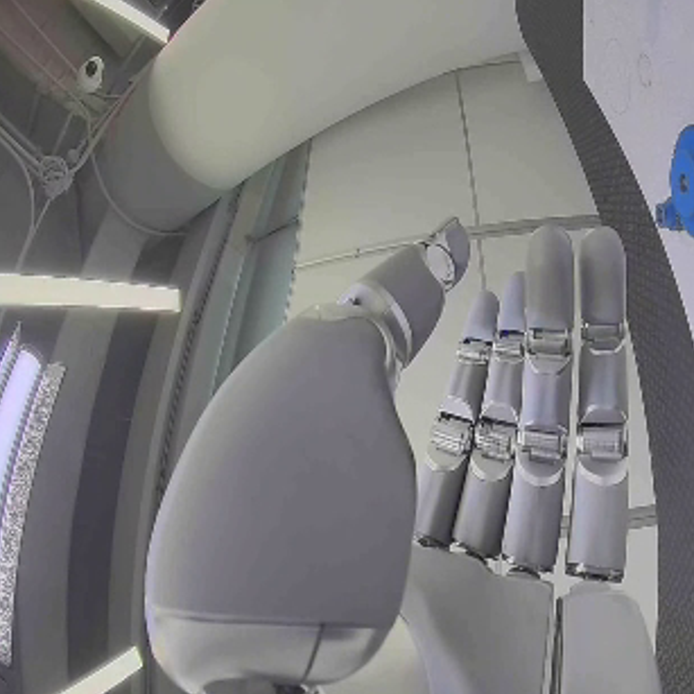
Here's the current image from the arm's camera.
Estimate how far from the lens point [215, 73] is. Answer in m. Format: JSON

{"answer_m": 1.126}

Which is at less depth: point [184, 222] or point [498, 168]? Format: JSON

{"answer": "point [498, 168]"}

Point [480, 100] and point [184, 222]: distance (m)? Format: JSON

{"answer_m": 1.874}

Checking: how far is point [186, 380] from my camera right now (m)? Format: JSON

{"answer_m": 1.821}

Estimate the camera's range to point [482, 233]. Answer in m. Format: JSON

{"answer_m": 1.066}

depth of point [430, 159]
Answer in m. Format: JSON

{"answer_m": 1.236}

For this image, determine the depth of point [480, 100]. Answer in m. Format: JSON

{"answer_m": 1.173}

